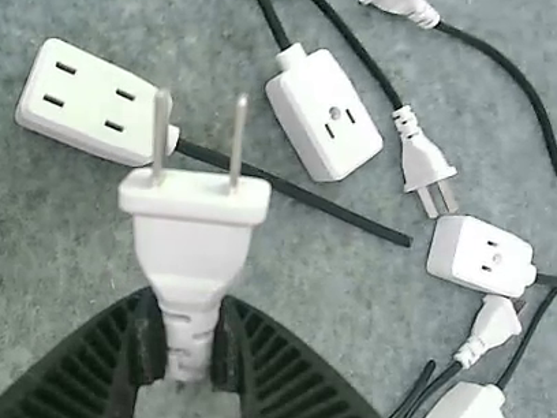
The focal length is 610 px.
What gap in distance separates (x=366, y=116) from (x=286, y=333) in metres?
0.16

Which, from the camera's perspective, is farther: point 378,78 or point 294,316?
point 378,78

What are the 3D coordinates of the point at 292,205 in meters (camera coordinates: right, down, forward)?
(0.006, -0.001, 0.268)

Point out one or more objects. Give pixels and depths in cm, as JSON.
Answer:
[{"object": "held plug", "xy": [193, 239], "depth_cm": 10.6}]

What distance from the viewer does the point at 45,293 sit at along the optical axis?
8.56 inches

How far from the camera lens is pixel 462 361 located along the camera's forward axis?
0.992ft

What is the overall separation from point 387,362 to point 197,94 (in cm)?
15.1

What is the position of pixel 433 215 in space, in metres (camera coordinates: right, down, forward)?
(0.072, 0.003, 0.296)

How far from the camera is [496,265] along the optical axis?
11.79 inches

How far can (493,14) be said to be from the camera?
32.8cm

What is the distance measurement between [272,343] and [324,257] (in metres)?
0.17

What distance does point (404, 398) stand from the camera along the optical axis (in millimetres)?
297

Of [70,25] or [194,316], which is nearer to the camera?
[194,316]

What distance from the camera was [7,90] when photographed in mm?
212

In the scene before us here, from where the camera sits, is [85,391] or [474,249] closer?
[85,391]

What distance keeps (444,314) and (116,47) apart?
199 mm

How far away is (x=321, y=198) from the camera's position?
10.55 inches

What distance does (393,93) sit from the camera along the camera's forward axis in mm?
291
